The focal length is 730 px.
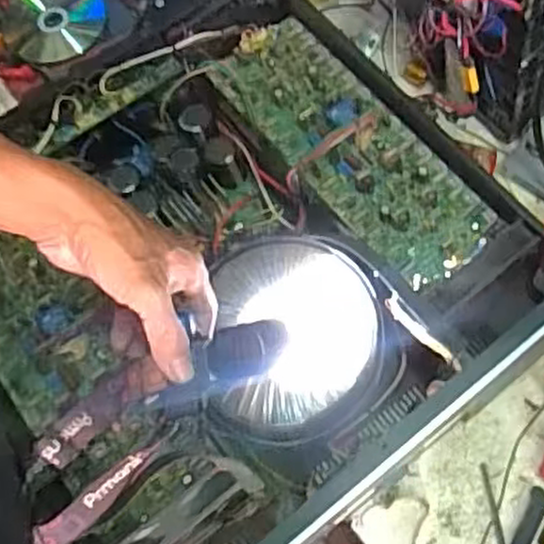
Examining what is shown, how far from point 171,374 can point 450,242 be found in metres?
0.264

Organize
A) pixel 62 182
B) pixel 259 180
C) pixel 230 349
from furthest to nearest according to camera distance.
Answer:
1. pixel 259 180
2. pixel 230 349
3. pixel 62 182

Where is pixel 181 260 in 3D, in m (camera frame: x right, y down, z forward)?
(-0.062, -0.009, 0.522)

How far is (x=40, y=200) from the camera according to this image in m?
0.472

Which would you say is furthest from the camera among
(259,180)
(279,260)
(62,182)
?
(259,180)

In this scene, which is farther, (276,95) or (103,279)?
(276,95)

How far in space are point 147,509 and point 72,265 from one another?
0.200 meters

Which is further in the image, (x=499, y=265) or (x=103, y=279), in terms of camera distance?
(x=499, y=265)

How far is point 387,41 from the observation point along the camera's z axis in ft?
2.622

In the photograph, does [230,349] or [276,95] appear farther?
[276,95]

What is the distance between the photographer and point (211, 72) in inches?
28.23

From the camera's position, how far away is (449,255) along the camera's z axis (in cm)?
61.1

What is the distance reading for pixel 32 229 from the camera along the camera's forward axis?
48.7 cm

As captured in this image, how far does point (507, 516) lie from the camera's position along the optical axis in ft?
2.014

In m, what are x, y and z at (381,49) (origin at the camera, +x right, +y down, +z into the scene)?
(0.123, -0.250, 0.806)

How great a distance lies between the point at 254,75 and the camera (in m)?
0.713

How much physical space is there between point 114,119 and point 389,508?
453mm

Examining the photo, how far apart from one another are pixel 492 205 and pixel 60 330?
379mm

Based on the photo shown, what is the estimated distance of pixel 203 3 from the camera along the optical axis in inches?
28.41

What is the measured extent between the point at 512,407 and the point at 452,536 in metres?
0.125

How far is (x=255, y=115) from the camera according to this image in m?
0.692

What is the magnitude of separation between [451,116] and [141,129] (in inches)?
12.79

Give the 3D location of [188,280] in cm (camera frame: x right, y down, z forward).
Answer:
(-5.8, 0.6, 53.4)
